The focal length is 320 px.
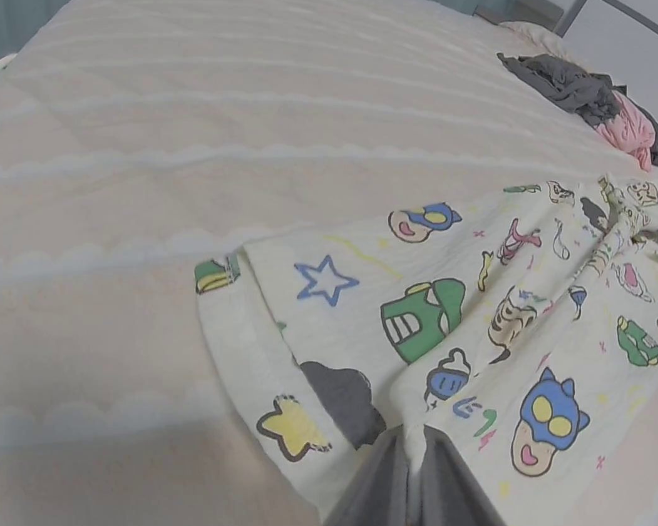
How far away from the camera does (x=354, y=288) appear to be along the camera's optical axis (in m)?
0.144

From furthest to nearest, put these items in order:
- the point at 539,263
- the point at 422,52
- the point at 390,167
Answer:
the point at 422,52
the point at 390,167
the point at 539,263

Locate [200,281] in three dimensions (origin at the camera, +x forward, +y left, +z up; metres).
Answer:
(0.150, 0.059, -0.008)

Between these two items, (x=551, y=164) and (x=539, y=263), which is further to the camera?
(x=551, y=164)

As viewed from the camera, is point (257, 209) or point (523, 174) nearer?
point (257, 209)

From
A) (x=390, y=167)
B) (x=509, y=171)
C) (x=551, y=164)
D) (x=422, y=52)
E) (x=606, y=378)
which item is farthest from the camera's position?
(x=422, y=52)

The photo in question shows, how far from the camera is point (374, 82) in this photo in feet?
1.090

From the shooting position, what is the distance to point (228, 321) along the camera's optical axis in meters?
0.128

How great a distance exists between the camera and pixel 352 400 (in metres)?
0.112

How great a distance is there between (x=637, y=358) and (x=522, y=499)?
13.1cm

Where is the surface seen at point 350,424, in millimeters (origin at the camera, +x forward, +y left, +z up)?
(106, -6, -56)

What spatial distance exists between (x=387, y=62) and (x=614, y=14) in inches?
68.63

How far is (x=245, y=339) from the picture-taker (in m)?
0.123

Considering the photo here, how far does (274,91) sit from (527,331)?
0.274m

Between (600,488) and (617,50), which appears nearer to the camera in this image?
(600,488)

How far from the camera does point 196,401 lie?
120mm

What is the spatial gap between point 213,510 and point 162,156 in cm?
19.3

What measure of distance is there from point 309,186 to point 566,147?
433 millimetres

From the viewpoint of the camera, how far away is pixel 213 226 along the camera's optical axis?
17.4 cm

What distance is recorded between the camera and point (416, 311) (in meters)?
0.140

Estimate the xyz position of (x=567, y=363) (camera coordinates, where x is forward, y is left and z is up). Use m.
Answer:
(0.135, -0.122, -0.054)

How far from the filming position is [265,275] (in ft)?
0.454

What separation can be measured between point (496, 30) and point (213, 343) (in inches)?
61.33
